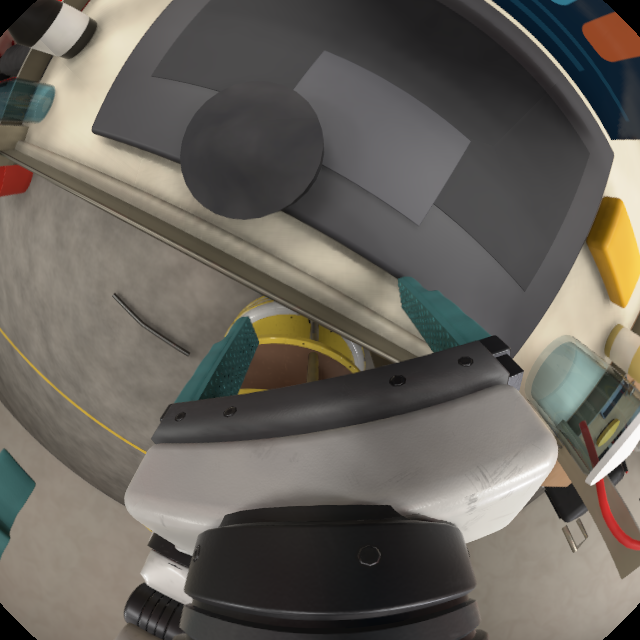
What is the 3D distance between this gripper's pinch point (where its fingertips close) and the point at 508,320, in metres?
0.166

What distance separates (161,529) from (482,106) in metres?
0.277

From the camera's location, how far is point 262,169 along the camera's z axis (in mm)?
117

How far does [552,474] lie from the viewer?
42.7 cm

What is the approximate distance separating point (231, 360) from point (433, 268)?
0.490ft

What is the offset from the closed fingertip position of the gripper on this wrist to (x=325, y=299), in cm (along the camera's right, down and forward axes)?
(0.0, -0.9, 0.5)

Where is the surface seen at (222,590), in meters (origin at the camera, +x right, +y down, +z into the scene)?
(-0.014, 0.039, 0.020)

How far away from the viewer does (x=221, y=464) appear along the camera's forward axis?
53 mm

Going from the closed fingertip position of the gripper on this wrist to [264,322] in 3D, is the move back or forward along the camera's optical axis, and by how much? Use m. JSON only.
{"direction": "forward", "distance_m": 0.723}

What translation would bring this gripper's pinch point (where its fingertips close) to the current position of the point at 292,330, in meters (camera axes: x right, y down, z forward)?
(-0.103, 0.044, 0.736)

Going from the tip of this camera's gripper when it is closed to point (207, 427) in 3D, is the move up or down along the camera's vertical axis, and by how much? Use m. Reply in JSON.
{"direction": "down", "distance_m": 0.038}

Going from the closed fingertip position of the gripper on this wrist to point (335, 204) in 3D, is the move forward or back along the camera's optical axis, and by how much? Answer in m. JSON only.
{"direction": "back", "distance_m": 0.031}

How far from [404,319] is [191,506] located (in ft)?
0.664

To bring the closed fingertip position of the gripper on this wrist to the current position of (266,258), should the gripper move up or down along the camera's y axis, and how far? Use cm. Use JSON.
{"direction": "up", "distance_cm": 3.8}

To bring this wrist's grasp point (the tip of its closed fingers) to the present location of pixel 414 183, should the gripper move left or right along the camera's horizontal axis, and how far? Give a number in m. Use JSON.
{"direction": "right", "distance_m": 0.058}

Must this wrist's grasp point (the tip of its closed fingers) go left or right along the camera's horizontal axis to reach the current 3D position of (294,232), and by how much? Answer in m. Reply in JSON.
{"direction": "left", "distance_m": 0.023}

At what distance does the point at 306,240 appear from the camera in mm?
186

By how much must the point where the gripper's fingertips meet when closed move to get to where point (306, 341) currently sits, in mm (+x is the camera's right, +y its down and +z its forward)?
(-39, 62, 484)

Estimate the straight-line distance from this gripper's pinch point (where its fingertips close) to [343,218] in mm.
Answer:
67

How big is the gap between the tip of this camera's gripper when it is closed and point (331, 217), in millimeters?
67
